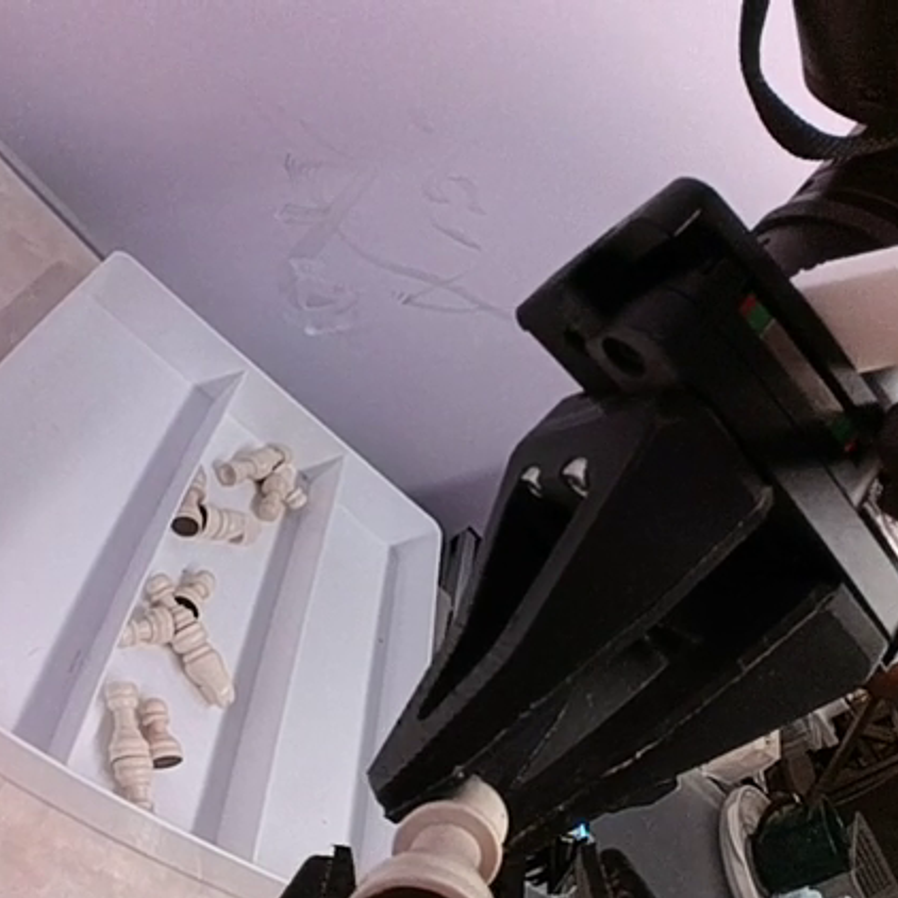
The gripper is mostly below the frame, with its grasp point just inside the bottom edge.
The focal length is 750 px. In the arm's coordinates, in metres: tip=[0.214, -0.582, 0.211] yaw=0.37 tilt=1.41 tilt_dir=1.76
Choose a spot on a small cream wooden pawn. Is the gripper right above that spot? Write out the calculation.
Small cream wooden pawn: pixel (167, 754)
Where the gripper would land: (465, 884)
Gap right in the image ≈ 0.031 m, ignoring height (the point only appears left of the landing spot because of the viewpoint)
Gap up in the image ≈ 0.107 m
Image right, in the arm's axes = (cos(yaw), sin(yaw)) = (cos(0.37), sin(0.37)) = (0.932, 0.362)
Image up, in the arm's axes = (-sin(yaw), cos(yaw)) = (-0.362, 0.932)
Move = gap right × image right + gap up × image up = 0.031 × (0.932, 0.362) + 0.107 × (-0.362, 0.932) = (-0.010, 0.111) m
New position = tip + move = (0.214, -0.582) + (-0.010, 0.111) = (0.204, -0.471) m
Distance to move = √((-0.010)² + 0.111²) = 0.111 m
Lined up (within 0.02 m)? 0.111 ≥ 0.02, so no
